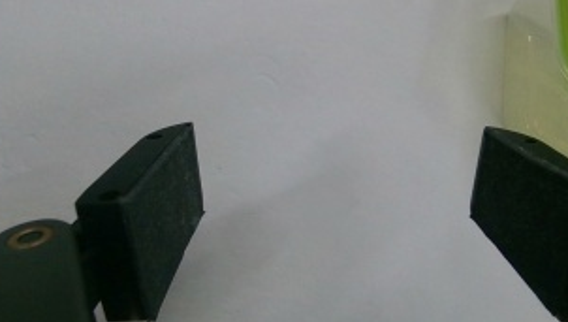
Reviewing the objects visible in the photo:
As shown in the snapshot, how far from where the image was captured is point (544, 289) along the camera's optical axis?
0.266ft

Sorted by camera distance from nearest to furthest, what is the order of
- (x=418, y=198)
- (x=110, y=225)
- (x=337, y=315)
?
(x=110, y=225) < (x=337, y=315) < (x=418, y=198)

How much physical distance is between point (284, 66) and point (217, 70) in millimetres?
30

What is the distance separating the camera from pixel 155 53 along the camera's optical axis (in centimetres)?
16.1

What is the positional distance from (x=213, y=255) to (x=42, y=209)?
5.0 cm

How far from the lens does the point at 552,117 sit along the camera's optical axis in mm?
223

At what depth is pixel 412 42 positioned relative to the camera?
219mm

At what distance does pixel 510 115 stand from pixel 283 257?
158mm

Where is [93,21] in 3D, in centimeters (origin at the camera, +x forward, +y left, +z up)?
(15.9, 7.2, 5.3)

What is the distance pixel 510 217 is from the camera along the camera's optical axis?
0.296ft

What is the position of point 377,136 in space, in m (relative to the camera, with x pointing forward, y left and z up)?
(0.175, -0.041, 0.011)

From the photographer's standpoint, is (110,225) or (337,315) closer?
(110,225)

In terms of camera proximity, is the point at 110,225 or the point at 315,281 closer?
the point at 110,225

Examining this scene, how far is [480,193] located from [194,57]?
118mm

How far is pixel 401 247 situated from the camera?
15.1 cm

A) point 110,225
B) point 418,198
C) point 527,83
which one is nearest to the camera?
point 110,225

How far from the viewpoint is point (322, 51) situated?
192 mm

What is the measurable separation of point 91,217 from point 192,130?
0.121 ft

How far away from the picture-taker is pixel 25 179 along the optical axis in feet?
0.405

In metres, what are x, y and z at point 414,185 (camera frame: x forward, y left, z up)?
(0.168, -0.055, -0.010)

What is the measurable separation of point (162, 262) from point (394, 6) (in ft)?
0.663

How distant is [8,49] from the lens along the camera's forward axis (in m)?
0.143

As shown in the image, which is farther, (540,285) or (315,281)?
(315,281)
